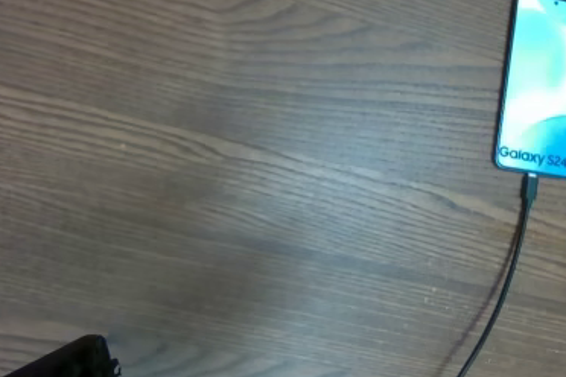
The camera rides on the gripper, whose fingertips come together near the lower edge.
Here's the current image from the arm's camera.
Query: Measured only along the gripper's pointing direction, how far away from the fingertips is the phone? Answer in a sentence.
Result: For the fingertips to be even with the phone, the arm must advance 35.1 centimeters.
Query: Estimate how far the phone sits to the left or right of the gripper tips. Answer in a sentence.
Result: Centering the tool tip on the phone calls for a sideways translation of 16.5 centimeters right.
